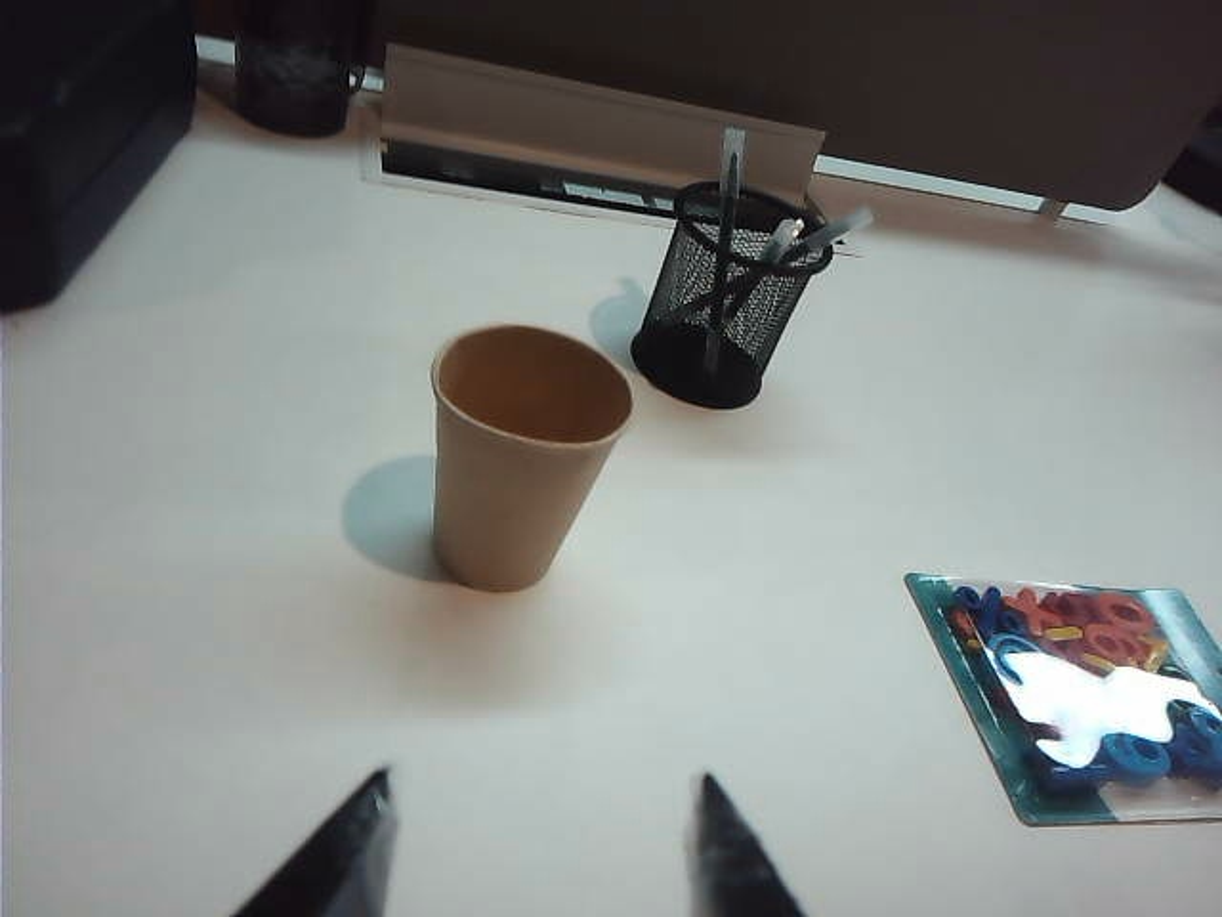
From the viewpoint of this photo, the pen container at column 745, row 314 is 46.5cm away.
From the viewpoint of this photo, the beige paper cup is 36.7cm away.
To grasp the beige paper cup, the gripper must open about 6.3cm.
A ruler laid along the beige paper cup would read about 10.5cm.
